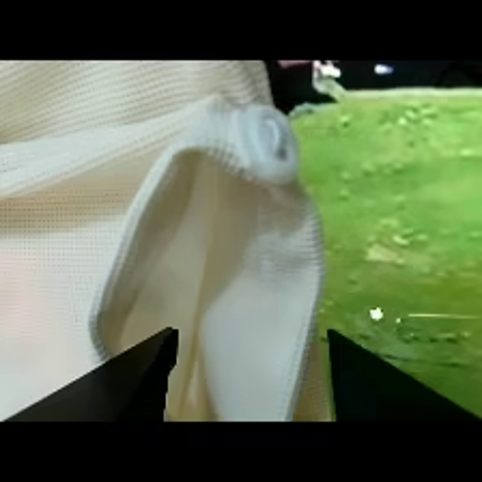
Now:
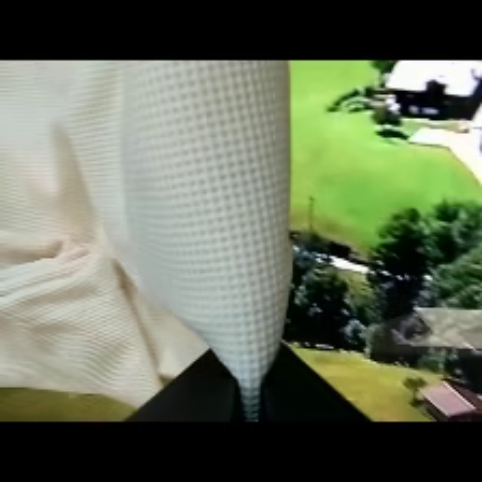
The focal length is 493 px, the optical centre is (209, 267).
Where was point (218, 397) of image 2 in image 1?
on the gripper
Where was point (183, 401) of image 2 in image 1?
on the gripper
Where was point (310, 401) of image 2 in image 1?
on the gripper
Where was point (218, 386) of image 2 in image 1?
on the gripper
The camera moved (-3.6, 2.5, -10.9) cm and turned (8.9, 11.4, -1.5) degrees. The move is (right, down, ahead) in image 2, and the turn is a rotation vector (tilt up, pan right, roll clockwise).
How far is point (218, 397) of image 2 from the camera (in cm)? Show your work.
Same point in image 1: it moves with the camera, so can't triangulate
Estimated depth: about 11.4 cm
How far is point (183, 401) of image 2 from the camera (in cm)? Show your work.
Same point in image 1: it moves with the camera, so can't triangulate
Estimated depth: about 11.1 cm
